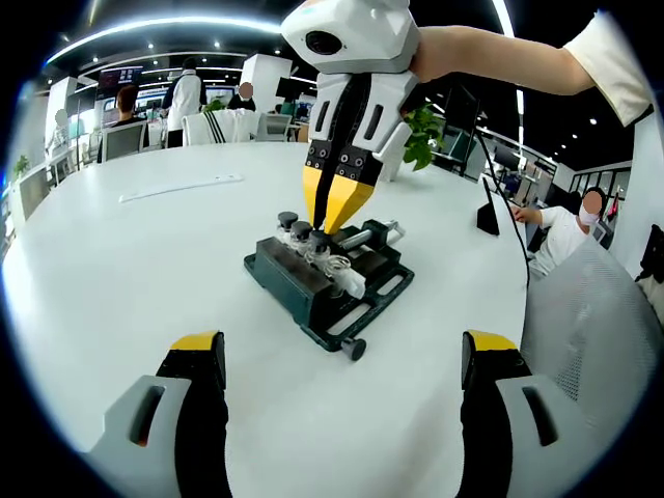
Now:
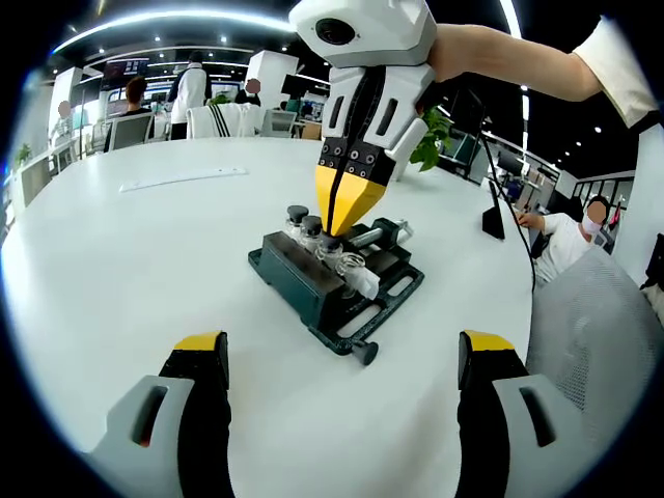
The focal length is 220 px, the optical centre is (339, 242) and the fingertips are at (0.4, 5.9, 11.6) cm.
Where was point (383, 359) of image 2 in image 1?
[373, 355]
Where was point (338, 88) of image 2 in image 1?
[324, 93]
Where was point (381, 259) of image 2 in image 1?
[370, 260]
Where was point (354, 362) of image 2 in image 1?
[343, 358]
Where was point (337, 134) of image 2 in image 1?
[323, 137]
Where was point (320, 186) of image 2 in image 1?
[306, 186]
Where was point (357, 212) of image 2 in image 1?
[347, 212]
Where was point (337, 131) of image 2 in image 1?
[323, 134]
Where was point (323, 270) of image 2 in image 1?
[312, 272]
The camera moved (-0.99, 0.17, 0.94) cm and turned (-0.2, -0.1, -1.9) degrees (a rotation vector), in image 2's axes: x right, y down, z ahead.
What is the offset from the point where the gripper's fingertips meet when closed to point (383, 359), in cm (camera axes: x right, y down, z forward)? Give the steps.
In image 1: (373, 355)
Lens distortion: too large to triangulate
Depth ~ 14.7 cm
Right of the camera ~ 3.3 cm
Down from the camera ~ 8.8 cm
Offset = (right, down, depth) - fingertips = (3.3, 8.8, 14.7) - (0.4, 5.9, 11.6) = (2.9, 2.9, 3.1) cm
Between the fingers? no
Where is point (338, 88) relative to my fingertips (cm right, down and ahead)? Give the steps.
In image 1: (324, 93)
Lens distortion: too large to triangulate
Depth ~ 13.5 cm
Right of the camera ~ -0.1 cm
Down from the camera ~ -11.5 cm
Offset = (right, down, depth) - fingertips = (-0.1, -11.5, 13.5) - (0.4, 5.9, 11.6) = (-0.5, -17.4, 1.9) cm
Between the fingers? no
